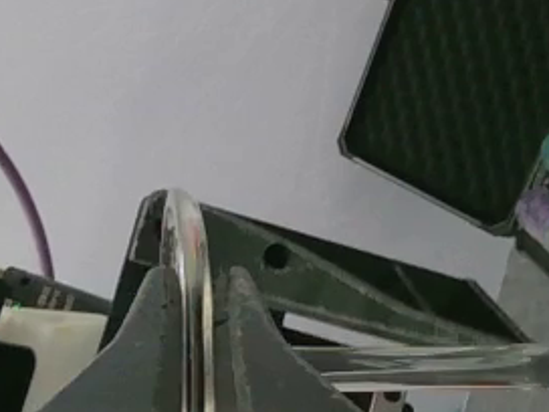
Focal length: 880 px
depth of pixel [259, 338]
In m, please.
0.108 m, roughly.
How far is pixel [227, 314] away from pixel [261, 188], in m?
It comes to 0.794 m.
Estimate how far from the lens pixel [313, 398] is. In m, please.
Estimated at 0.090 m.
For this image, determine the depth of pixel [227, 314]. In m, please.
0.120 m or so.
